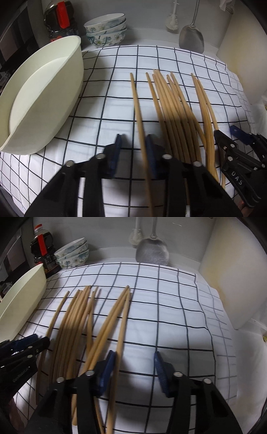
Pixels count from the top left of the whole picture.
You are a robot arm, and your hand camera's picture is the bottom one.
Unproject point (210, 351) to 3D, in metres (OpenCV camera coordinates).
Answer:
(0.115, 0.031, 0.121)

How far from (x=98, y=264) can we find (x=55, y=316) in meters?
0.168

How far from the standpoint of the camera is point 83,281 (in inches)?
7.98

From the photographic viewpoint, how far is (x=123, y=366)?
11.7 cm

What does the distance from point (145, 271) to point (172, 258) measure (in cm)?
17.6

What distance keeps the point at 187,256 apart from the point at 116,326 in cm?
35.5

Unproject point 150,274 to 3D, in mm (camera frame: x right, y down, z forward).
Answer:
(38, -126, 203)

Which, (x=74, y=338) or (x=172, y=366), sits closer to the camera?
(x=172, y=366)

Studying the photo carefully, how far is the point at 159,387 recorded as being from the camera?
104 mm

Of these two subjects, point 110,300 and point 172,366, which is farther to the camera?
point 110,300

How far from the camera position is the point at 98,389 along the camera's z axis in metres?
0.064

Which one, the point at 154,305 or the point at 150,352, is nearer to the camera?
the point at 150,352

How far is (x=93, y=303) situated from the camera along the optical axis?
0.544ft

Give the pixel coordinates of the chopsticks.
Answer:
(78, 323)

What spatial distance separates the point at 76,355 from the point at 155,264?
242 millimetres

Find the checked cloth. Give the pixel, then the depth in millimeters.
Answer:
(166, 320), 151 millimeters

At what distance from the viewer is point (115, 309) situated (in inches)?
6.08

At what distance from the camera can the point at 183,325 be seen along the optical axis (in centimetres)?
14.6

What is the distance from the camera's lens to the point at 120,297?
0.557 feet
